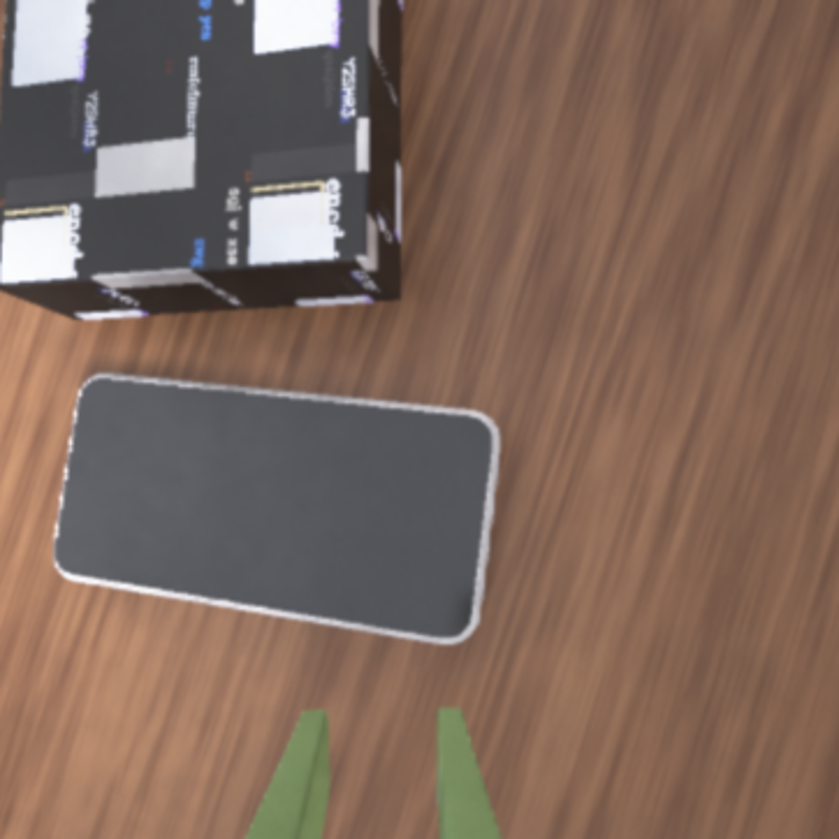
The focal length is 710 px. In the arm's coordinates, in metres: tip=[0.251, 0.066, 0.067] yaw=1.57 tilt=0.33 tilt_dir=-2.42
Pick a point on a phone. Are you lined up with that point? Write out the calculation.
Phone: at (281, 504)
Spot straight below the gripper: (462, 648)
Error right in the picture ≈ -0.060 m
Error up in the picture ≈ 0.047 m
Picture right, in the arm's axes = (cos(yaw), sin(yaw)) = (cos(1.57), sin(1.57)) = (0.001, 1.000)
Picture up, in the arm's axes = (-sin(yaw), cos(yaw)) = (-1.000, 0.001)
Move = error right × picture right + error up × picture up = -0.060 × (0.001, 1.000) + 0.047 × (-1.000, 0.001) = (-0.047, -0.060) m
New position = tip + move = (0.251, 0.066) + (-0.047, -0.060) = (0.204, 0.006) m
Distance to move = √((-0.047)² + (-0.060)²) = 0.076 m
Lined up (within 0.02 m)? 0.076 ≥ 0.02, so no
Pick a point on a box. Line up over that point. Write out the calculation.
Box: at (198, 156)
Spot straight below the gripper: (462, 648)
Error right in the picture ≈ -0.074 m
Error up in the picture ≈ 0.155 m
Picture right, in the arm's axes = (cos(yaw), sin(yaw)) = (cos(1.57), sin(1.57)) = (0.001, 1.000)
Picture up, in the arm's axes = (-sin(yaw), cos(yaw)) = (-1.000, 0.001)
Move = error right × picture right + error up × picture up = -0.074 × (0.001, 1.000) + 0.155 × (-1.000, 0.001) = (-0.155, -0.074) m
New position = tip + move = (0.251, 0.066) + (-0.155, -0.074) = (0.096, -0.008) m
Distance to move = √((-0.155)² + (-0.074)²) = 0.172 m
Lined up to begin with (within 0.02 m)? 0.172 ≥ 0.02, so no
